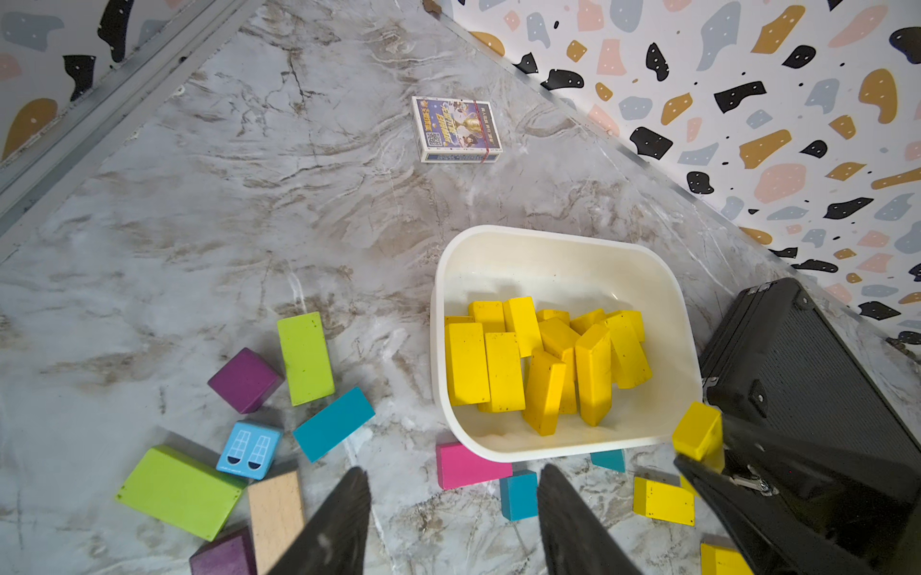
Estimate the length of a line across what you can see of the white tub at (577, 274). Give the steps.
Actual span ≈ 16.2 cm
Edges: (559, 234), (570, 454)
Span in the image = √((570 − 559)² + (454 − 234)²) = 220 px
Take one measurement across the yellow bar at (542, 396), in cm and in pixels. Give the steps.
Actual span ≈ 6.0 cm
Edges: (537, 431), (549, 354)
Span in the image = √((549 − 537)² + (431 − 354)²) = 78 px
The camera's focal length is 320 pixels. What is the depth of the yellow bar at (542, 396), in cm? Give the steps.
Distance = focal length × actual span ÷ span in the image = 320 × 6.0 ÷ 78 = 24.6 cm
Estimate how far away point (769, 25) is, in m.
0.317
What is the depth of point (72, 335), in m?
0.207
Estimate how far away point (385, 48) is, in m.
0.339
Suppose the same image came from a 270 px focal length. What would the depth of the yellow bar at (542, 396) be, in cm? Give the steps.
Distance = focal length × actual span ÷ span in the image = 270 × 6.0 ÷ 78 = 20.8 cm
